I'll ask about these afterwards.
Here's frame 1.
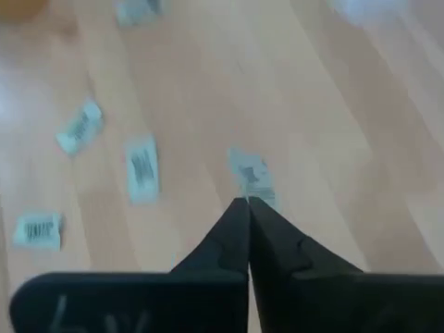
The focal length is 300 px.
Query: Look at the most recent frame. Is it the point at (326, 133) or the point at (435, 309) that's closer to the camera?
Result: point at (435, 309)
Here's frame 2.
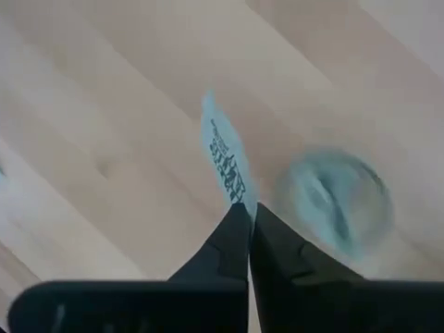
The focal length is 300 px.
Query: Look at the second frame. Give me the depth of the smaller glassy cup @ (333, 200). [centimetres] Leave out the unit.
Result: 23.4
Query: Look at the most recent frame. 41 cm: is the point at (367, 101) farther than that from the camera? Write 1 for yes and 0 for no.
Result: 0
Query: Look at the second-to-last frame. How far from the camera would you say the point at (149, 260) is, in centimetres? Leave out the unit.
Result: 27.2
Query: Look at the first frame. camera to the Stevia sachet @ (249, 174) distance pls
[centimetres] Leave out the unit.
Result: 27.5
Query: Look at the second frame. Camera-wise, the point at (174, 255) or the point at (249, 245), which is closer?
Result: point at (249, 245)
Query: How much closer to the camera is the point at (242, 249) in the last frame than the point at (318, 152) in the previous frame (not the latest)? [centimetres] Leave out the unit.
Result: 19.9
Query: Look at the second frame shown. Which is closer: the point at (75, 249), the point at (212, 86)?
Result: point at (212, 86)
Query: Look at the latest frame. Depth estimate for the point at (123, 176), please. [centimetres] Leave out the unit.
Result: 26.4
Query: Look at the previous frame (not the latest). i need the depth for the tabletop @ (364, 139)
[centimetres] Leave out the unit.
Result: 26.3
